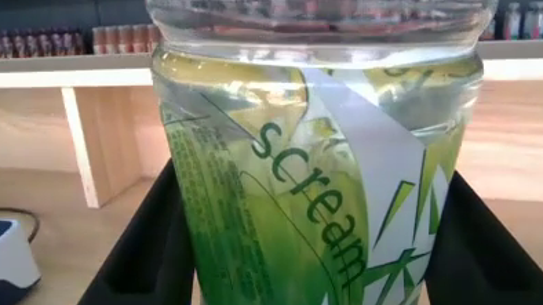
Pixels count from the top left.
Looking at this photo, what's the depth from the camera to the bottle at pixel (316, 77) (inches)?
2.8
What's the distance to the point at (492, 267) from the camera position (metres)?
0.083
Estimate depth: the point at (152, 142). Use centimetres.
61.7
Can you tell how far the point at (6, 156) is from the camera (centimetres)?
72.4
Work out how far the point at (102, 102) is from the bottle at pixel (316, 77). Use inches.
21.3
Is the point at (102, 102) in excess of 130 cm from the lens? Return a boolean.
False
